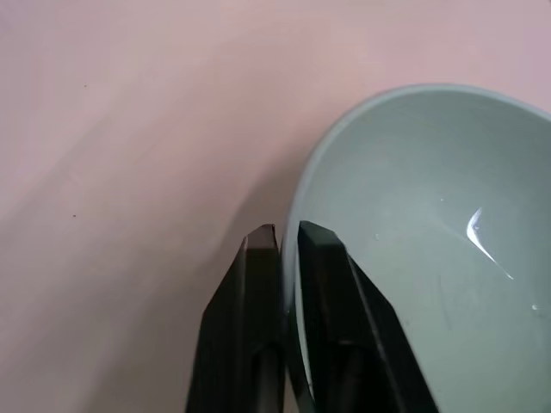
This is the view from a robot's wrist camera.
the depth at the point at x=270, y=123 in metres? Close to 0.143 m.
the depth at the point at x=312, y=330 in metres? 0.067 m from the camera.
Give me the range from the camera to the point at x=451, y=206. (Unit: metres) That's 0.132 m.
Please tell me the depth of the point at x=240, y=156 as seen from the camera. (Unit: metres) The depth is 0.135 m.
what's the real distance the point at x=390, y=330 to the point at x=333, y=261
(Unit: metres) About 0.017 m.
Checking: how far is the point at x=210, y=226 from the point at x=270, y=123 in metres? Estimated: 0.051 m.
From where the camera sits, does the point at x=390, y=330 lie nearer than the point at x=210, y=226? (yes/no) yes
